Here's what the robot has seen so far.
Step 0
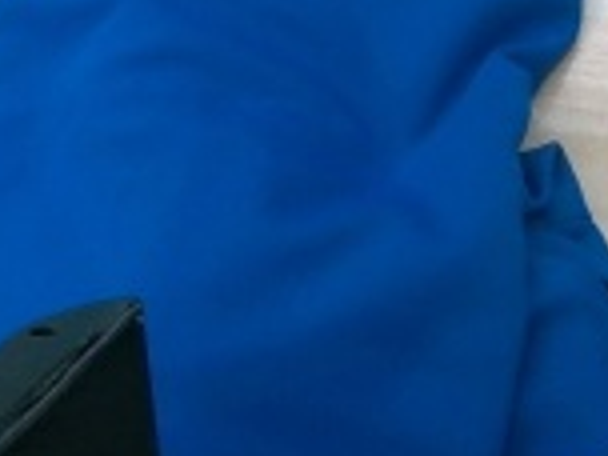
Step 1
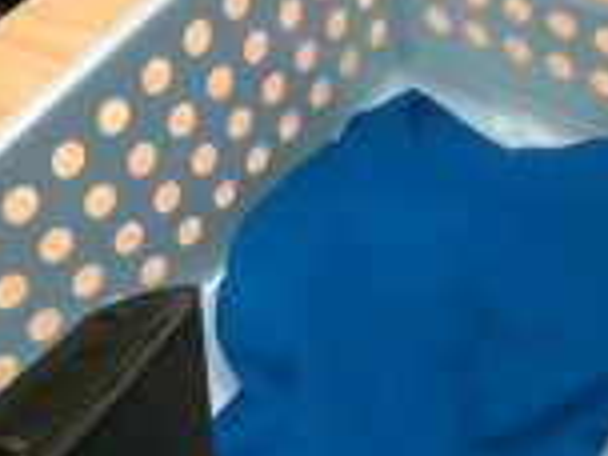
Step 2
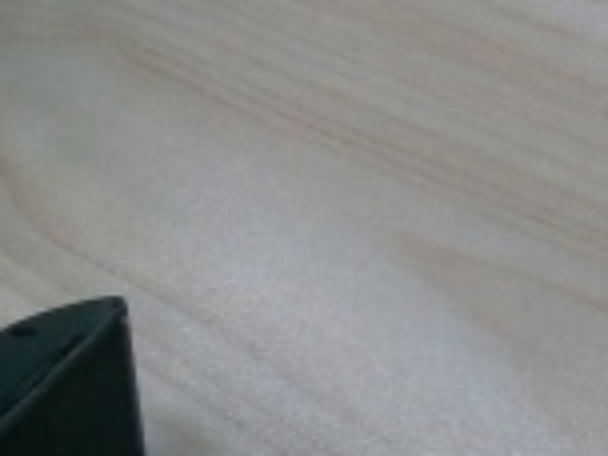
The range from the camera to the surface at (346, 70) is 13 cm.
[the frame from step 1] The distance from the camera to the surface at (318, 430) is 19 cm.
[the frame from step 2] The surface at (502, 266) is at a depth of 11 cm.
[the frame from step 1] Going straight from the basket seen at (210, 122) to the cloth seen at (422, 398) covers 10 cm.
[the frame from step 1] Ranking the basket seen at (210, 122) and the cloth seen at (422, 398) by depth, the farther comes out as the basket.
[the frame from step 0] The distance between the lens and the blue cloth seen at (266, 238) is 13 cm.
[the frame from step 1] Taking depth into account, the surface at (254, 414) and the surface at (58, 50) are 19 cm apart.
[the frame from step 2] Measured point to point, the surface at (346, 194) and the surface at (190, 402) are 3 cm apart.
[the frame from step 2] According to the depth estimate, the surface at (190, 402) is 11 cm from the camera.
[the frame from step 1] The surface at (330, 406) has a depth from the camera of 19 cm.
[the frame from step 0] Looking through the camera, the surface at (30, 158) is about 17 cm away.
